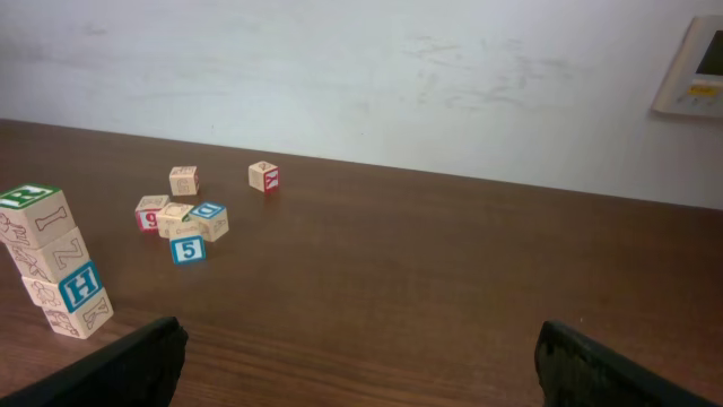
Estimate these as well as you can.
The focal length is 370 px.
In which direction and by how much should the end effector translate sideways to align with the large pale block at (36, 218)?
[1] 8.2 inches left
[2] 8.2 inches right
1

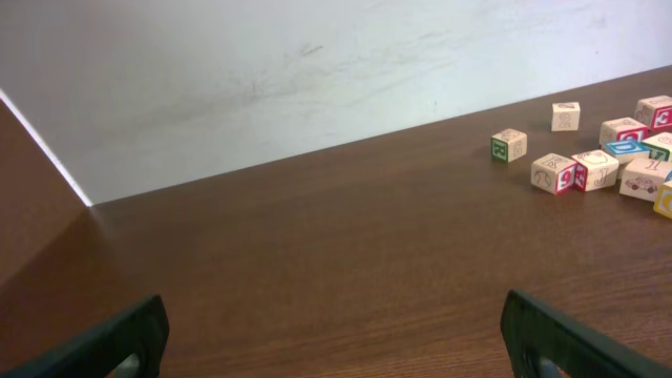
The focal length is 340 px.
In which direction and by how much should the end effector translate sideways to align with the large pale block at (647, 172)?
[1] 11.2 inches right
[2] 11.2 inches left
1

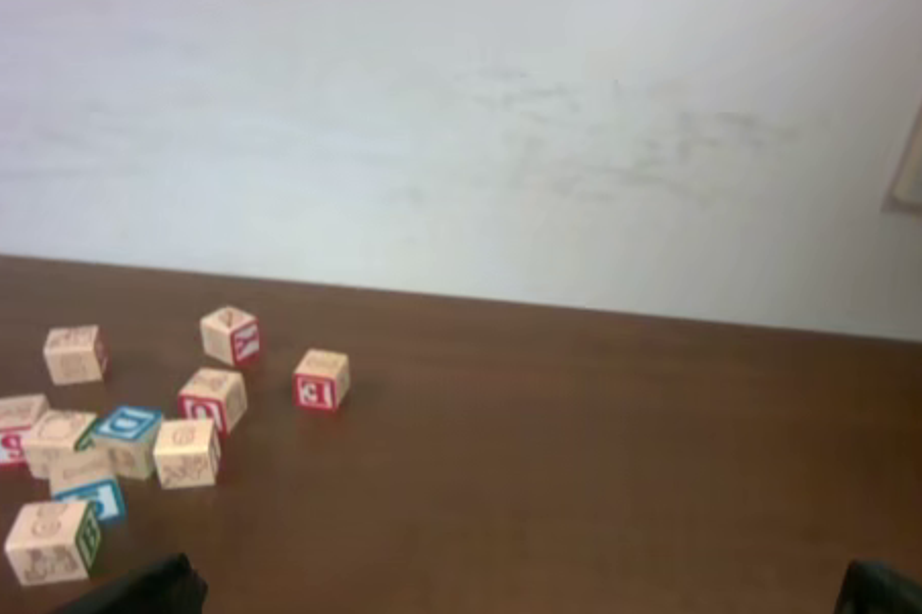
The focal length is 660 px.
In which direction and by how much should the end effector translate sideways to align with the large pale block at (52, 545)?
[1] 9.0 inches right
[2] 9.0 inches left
2

